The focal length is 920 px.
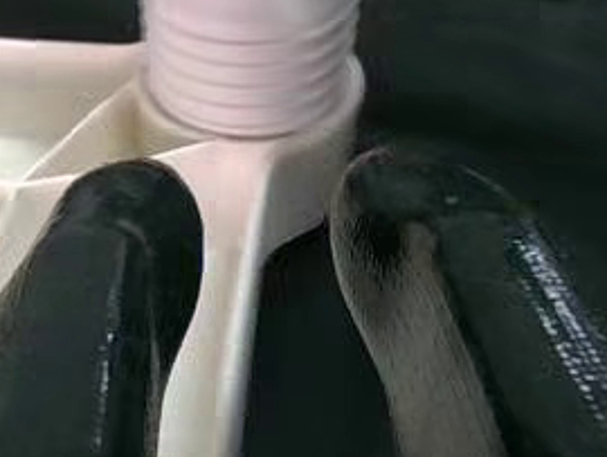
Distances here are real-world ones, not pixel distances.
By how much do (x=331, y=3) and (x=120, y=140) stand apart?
0.184ft

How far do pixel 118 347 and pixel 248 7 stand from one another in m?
0.12

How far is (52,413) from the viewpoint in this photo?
6.1 cm

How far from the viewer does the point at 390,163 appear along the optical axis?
94 mm

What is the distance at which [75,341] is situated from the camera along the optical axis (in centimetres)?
6.5

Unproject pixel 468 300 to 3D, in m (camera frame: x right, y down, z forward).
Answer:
(0.012, 0.005, 0.071)

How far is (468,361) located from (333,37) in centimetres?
13.2

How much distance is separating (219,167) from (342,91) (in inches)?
1.37

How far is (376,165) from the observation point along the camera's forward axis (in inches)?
3.71

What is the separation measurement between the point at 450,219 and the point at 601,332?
1.5 centimetres

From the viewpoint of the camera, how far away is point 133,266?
0.08 meters

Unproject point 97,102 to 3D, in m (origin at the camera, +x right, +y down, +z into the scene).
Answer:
(-0.050, -0.031, 0.219)

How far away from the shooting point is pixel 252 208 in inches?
7.35

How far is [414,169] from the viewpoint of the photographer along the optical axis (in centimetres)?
9.0

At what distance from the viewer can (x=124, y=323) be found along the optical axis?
69mm

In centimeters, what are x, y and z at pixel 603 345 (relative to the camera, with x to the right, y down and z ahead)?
(2.1, 0.8, 6.9)

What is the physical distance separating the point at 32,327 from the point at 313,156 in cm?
13.8

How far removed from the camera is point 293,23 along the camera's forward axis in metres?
0.18
